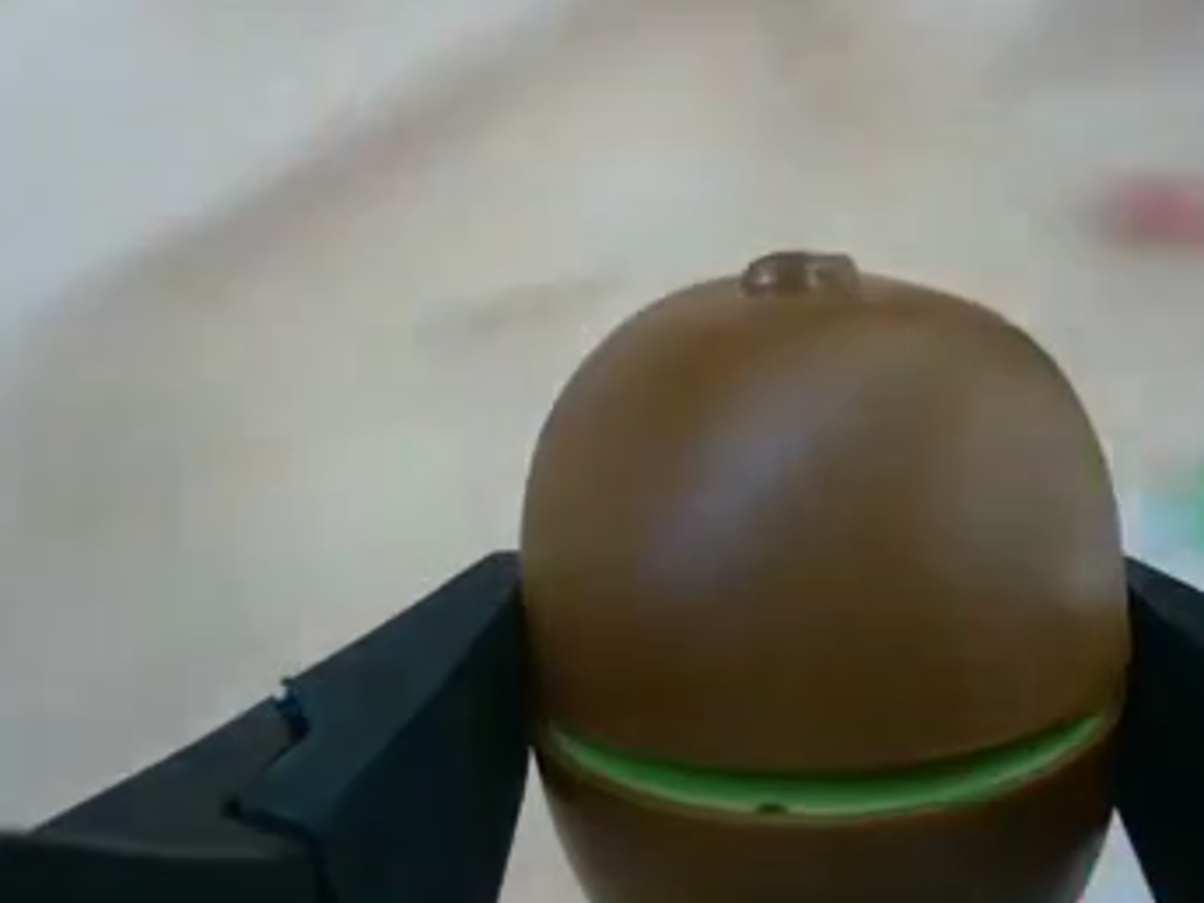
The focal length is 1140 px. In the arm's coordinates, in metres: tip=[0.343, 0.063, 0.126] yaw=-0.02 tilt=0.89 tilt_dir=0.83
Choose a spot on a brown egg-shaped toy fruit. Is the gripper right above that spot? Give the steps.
Brown egg-shaped toy fruit: pixel (824, 635)
Spot straight below the gripper: (807, 605)
Offset right in the image: about -0.020 m
Offset up in the image: about -0.005 m
Image right, in the arm's axes = (cos(yaw), sin(yaw)) = (cos(-0.02), sin(-0.02)) = (1.000, -0.020)
Image up, in the arm's axes = (-sin(yaw), cos(yaw)) = (0.020, 1.000)
Move = offset right * image right + offset up * image up = -0.020 * (1.000, -0.020) + (-0.005) * (0.020, 1.000) = (-0.020, -0.005) m
Goal = tip + move = (0.343, 0.063) + (-0.020, -0.005) = (0.323, 0.058) m
Distance to move = sqrt((-0.020)^2 + (-0.005)^2) = 0.021 m
Lined up (within 0.02 m)? 0.021 >= 0.02, so no
